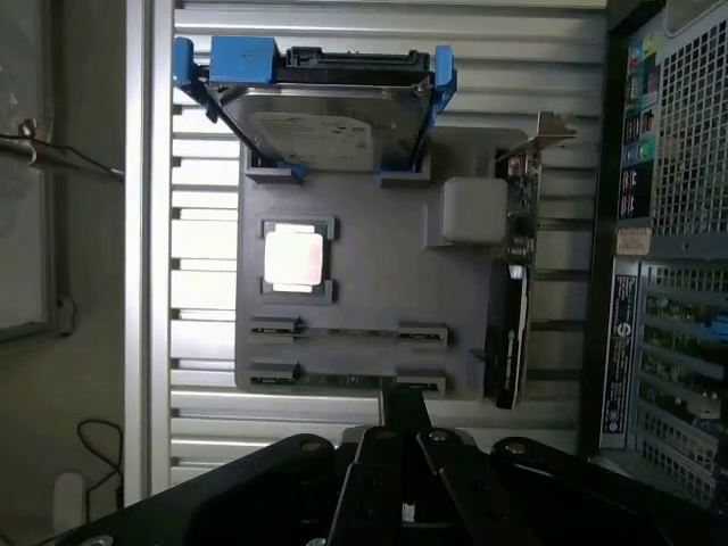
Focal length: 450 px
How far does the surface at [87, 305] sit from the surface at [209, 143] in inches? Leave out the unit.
42.5
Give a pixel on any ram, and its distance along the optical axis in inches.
[341, 381], 13.6 inches
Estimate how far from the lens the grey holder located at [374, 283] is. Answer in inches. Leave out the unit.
13.4
